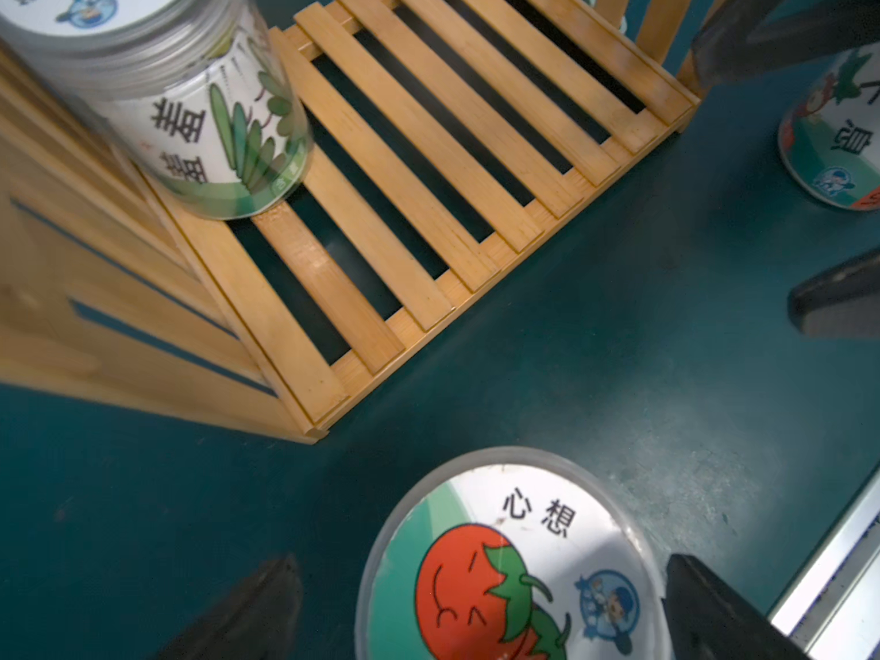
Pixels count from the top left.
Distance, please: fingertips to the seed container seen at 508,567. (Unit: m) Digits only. 0.007
